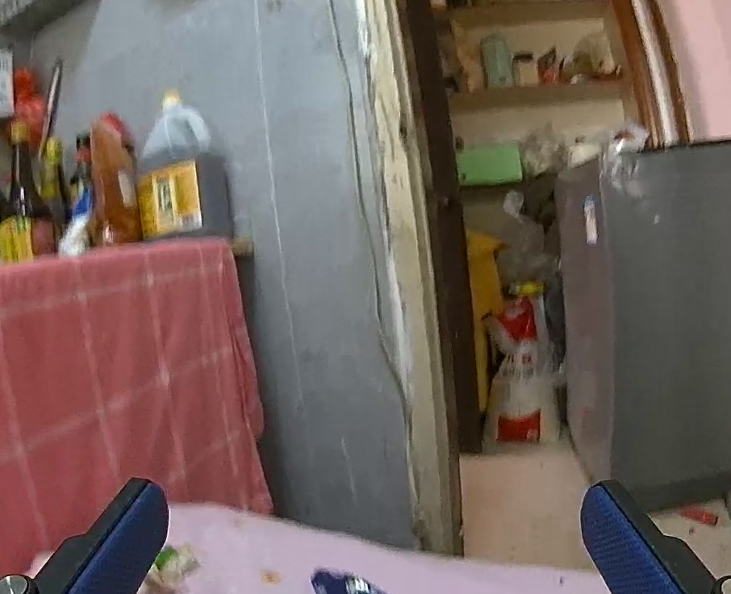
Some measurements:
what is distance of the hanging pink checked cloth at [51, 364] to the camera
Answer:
352 millimeters
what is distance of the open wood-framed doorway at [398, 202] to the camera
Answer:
679 millimeters
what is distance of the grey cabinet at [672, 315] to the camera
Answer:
908 millimeters
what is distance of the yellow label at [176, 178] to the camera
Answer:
657 millimeters
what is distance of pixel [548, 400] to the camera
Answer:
1502 millimeters
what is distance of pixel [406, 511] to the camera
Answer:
724 millimeters
